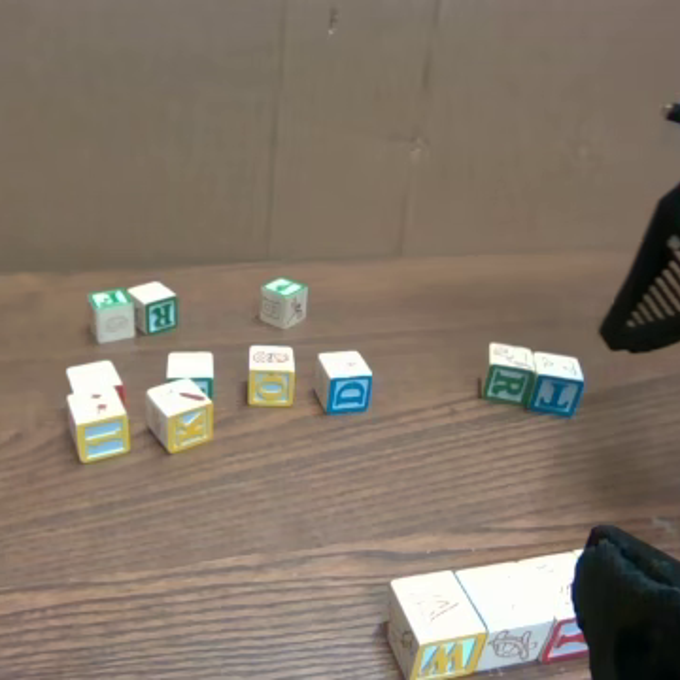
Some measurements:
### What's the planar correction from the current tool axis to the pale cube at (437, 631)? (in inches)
Right by 2.9 in and down by 5.4 in.

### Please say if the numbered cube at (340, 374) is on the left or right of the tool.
Right.

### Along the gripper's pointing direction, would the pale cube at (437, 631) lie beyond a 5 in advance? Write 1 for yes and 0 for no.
0

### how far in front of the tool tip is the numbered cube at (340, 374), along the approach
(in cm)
28.3 cm.

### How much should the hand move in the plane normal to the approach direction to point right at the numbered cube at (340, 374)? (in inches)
Right by 2.3 in and down by 4.9 in.

